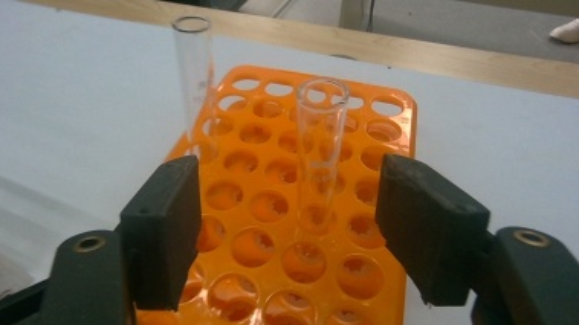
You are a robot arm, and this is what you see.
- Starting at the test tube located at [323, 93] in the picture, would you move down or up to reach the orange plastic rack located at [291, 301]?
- Down
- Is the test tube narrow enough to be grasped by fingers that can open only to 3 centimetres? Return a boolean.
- True
